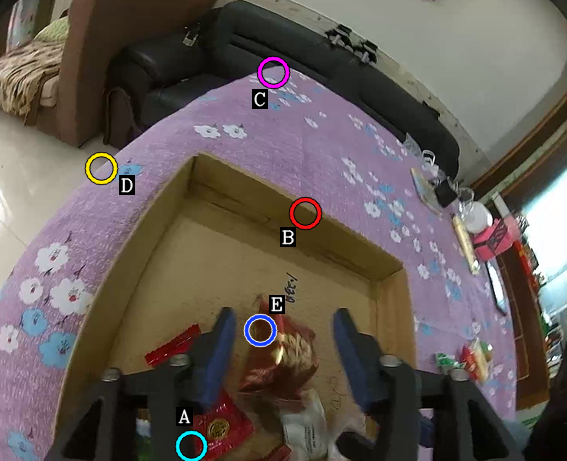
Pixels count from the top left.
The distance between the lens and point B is 18.0cm.
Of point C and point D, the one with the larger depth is point C.
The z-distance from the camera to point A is 4.0cm.
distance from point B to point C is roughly 41.6cm
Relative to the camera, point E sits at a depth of 13.5cm.
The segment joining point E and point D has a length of 17.2cm.
